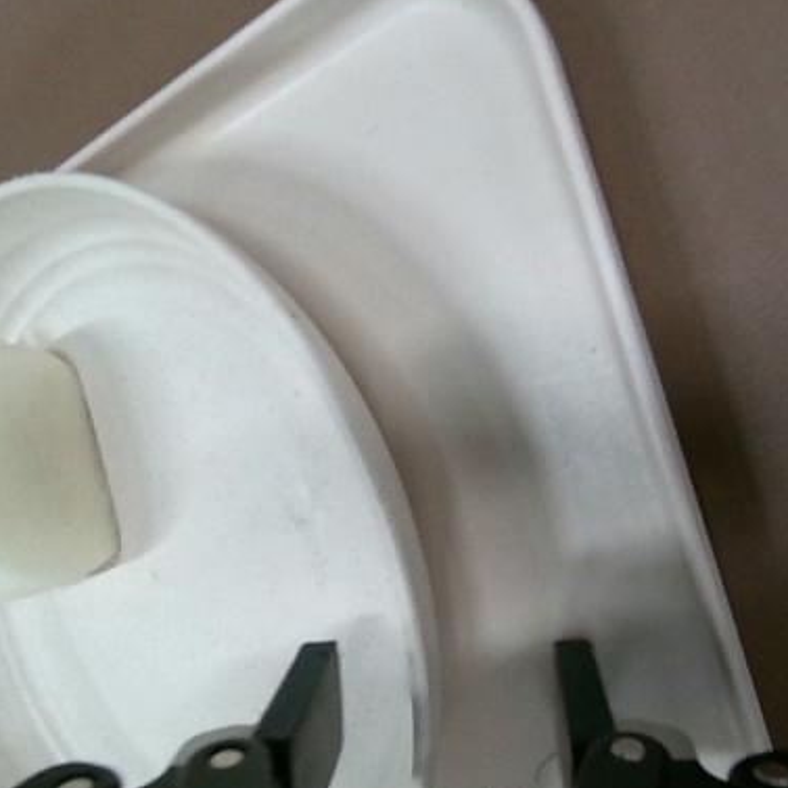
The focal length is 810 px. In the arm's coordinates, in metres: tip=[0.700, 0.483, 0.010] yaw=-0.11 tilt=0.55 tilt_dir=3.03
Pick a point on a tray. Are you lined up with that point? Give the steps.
Tray: at (377, 138)
Spot straight below the gripper: (447, 682)
Error right in the picture: about -0.020 m
Error up in the picture: about 0.109 m
Picture right, in the arm's axes = (cos(yaw), sin(yaw)) = (cos(-0.11), sin(-0.11)) = (0.994, -0.110)
Picture up, in the arm's axes = (-sin(yaw), cos(yaw)) = (0.110, 0.994)
Move = error right * picture right + error up * picture up = -0.020 * (0.994, -0.110) + 0.109 * (0.110, 0.994) = (-0.008, 0.111) m
Goal = tip + move = (0.700, 0.483) + (-0.008, 0.111) = (0.692, 0.594) m
Length of the move = sqrt((-0.008)^2 + 0.111^2) = 0.111 m
Lined up (within 0.02 m)? 0.111 >= 0.02, so no
